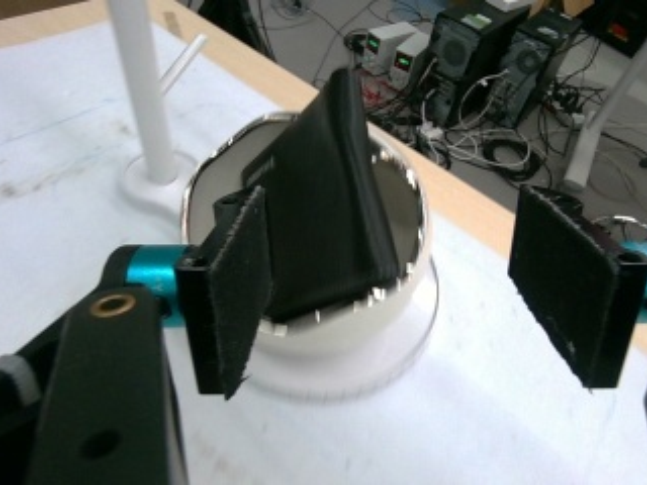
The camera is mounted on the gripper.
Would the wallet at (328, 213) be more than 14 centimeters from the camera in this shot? Yes
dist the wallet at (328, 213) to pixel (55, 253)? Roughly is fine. 21 centimeters
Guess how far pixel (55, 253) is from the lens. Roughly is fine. 30 centimeters
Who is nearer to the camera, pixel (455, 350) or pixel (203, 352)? Pixel (203, 352)
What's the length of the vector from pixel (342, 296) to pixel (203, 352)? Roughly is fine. 12 centimeters
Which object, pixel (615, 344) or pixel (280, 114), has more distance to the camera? Pixel (280, 114)
